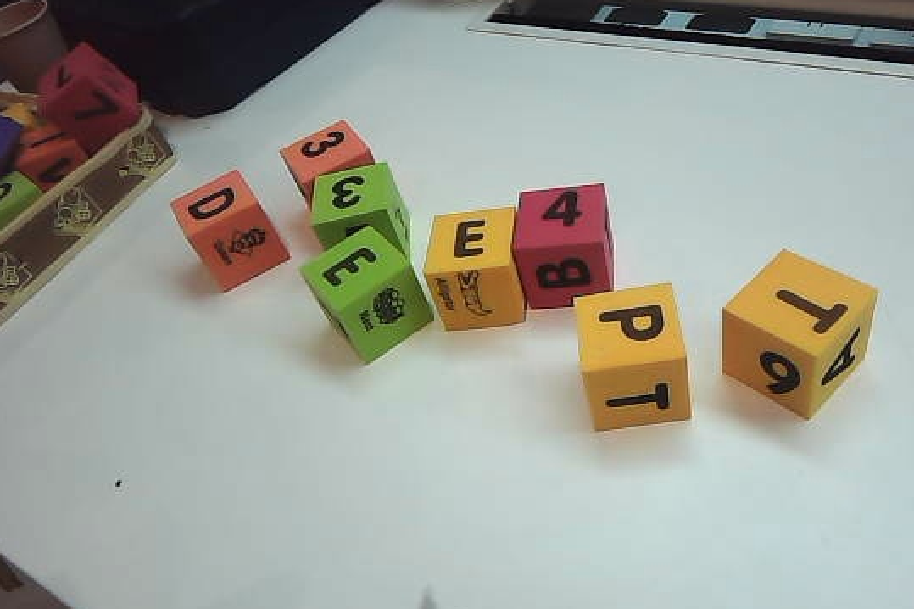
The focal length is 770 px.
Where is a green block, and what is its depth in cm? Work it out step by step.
Location: (363, 280)
Endpoints: (339, 244), (400, 339)
Apparent size = √((400 - 339)² + (339 - 244)²) = 113 px
Physical size ≈ 6.8 cm
Distance = focal length × physical size / apparent size = 770 × 6.8 / 113 = 46.3 cm
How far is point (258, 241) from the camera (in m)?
0.526
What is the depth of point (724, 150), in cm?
52.7
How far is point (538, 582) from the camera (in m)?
0.353
